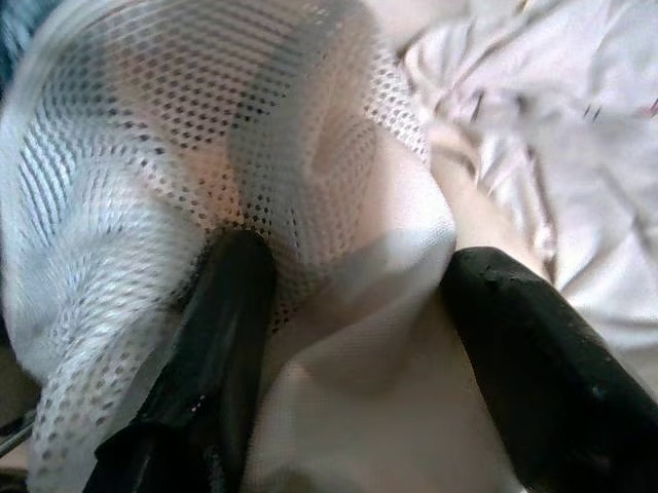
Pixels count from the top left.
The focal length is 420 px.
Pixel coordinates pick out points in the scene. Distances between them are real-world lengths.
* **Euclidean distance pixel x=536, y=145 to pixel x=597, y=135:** 36 millimeters.
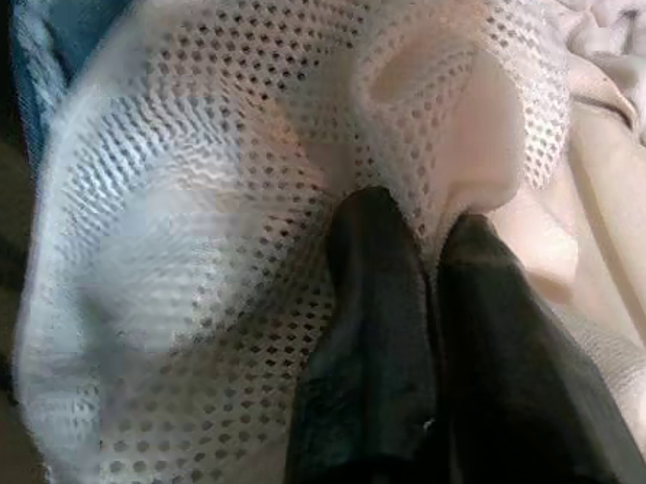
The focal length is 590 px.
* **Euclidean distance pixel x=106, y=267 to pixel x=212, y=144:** 27 millimeters.
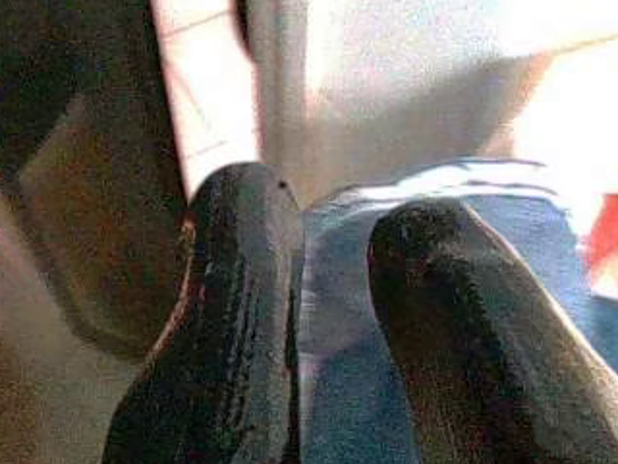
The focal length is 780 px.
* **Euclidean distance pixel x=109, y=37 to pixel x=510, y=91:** 213 millimeters.
